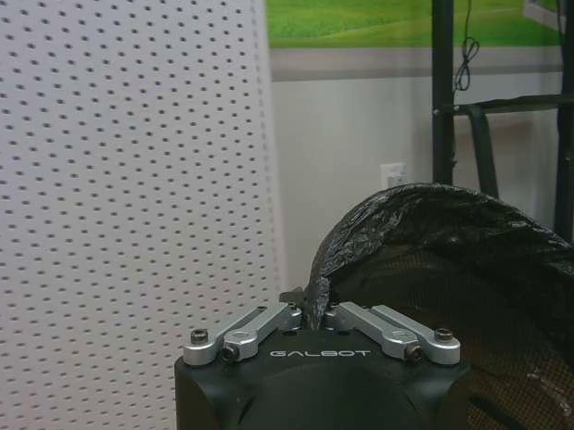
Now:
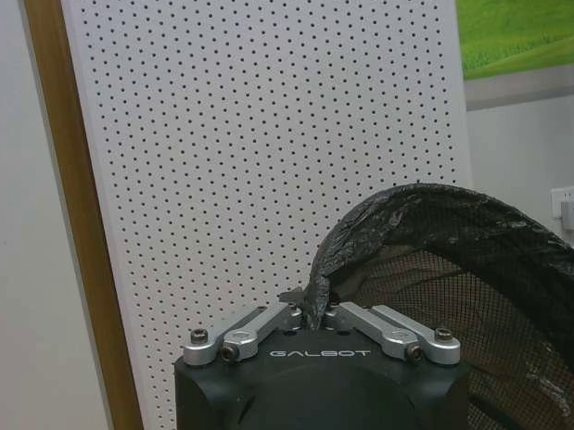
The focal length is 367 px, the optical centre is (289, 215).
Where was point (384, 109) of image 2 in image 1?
[165, 37]
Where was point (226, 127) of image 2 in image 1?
out of view
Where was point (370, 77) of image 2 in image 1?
out of view
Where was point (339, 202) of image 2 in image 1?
[107, 149]
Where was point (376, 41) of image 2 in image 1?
out of view
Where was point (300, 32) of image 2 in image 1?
out of view
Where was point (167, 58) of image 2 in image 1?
out of view
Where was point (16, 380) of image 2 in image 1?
out of view
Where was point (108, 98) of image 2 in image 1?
out of view
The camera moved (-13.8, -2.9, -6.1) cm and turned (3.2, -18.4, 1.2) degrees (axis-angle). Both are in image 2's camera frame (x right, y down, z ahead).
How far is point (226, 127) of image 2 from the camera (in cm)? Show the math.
In image 1: out of view, so can't triangulate
Depth by eye ≈ 50.8 cm
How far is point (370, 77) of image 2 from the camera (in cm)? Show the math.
In image 1: out of view, so can't triangulate
Depth by eye ≈ 50.3 cm
